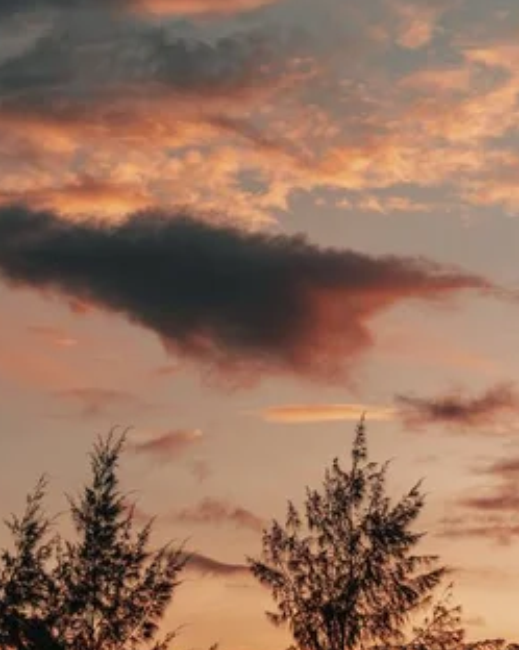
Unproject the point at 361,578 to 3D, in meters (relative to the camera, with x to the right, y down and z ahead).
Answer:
(3.19, 7.93, 53.11)

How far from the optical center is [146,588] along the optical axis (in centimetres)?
5008

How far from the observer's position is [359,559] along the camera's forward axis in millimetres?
53433

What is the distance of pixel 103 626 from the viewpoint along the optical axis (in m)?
50.0

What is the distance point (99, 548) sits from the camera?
1979 inches

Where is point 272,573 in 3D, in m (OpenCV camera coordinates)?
(0.40, 7.93, 53.97)

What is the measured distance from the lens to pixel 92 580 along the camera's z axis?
5016cm

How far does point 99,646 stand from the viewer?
4991cm

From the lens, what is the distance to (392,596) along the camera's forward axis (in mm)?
53037

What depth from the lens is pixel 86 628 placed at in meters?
50.0

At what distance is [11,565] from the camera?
51.6 m

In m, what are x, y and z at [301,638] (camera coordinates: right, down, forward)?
(1.32, 9.92, 53.55)
